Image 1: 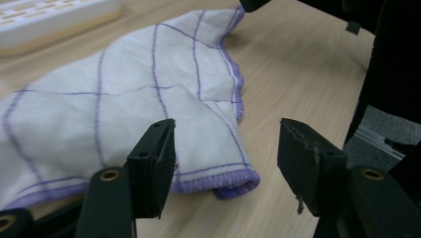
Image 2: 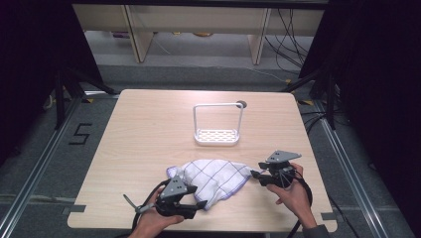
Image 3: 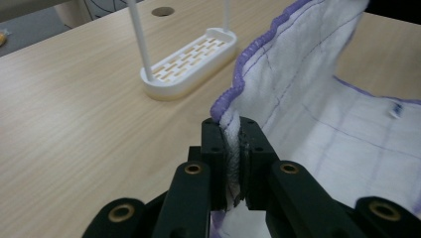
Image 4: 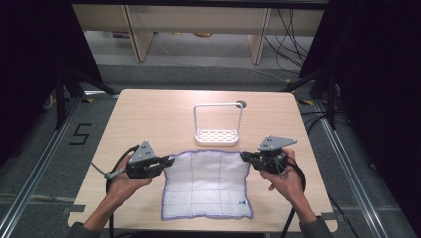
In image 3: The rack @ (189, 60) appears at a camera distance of 31.5 centimetres.
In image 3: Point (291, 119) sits 24.1 centimetres from the camera.
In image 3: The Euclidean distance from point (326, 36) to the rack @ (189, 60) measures 18.1 centimetres.
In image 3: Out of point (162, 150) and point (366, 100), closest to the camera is point (162, 150).
